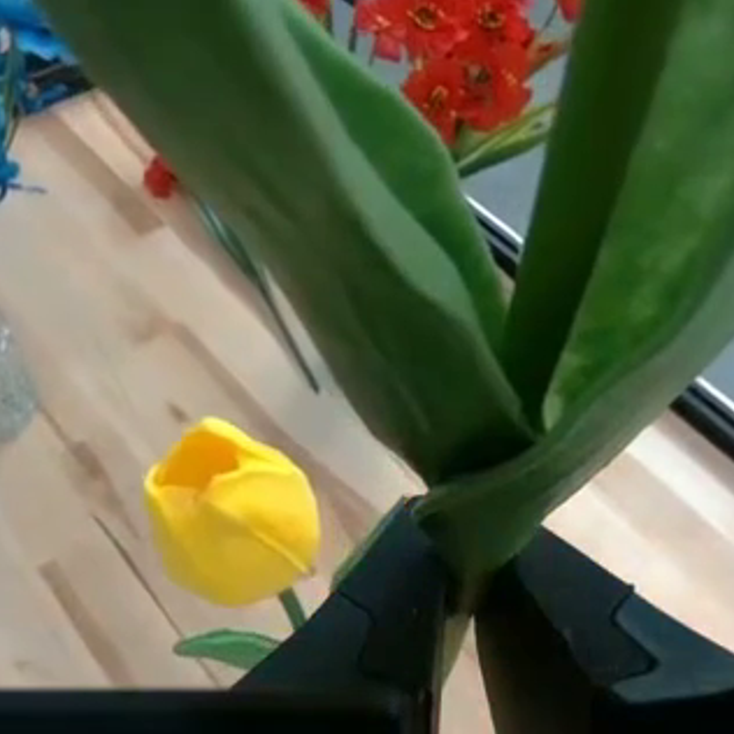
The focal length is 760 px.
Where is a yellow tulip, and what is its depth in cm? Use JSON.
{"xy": [231, 502], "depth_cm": 13.6}
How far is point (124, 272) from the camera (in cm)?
59.8
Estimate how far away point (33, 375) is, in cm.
54.1
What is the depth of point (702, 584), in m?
0.479
